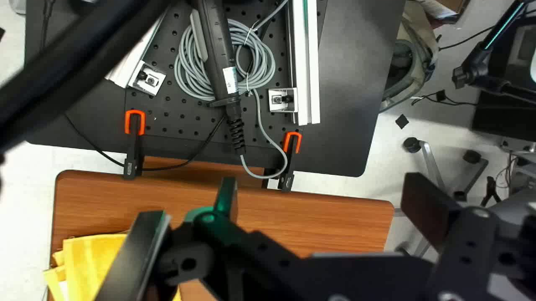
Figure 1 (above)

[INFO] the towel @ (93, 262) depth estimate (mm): 477
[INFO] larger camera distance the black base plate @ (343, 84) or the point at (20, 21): point at (20, 21)
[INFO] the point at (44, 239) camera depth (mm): 1159
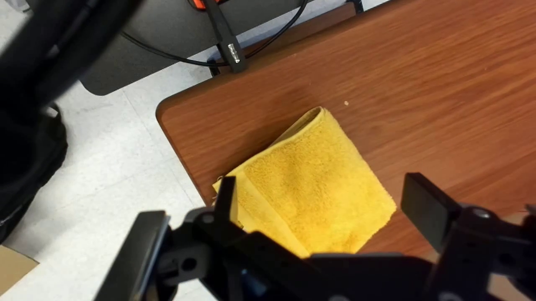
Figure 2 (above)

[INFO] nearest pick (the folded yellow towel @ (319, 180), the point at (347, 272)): point at (347, 272)
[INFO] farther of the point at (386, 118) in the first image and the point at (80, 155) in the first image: point at (386, 118) in the first image
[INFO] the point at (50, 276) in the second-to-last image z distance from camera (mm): 462
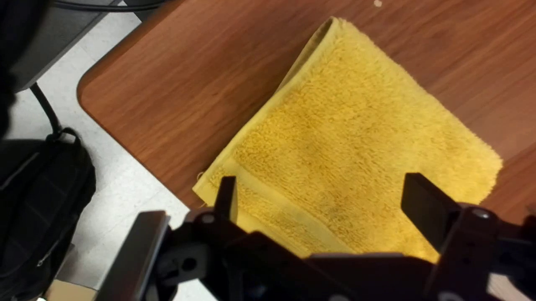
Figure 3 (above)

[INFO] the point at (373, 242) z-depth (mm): 231
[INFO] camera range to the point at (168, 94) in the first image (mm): 471
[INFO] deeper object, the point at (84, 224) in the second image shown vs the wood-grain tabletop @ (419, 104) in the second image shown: point at (84, 224) in the second image shown
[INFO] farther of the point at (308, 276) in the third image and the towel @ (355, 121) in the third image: towel @ (355, 121) in the third image
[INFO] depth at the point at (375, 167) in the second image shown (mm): 371
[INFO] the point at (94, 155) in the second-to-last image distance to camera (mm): 1040
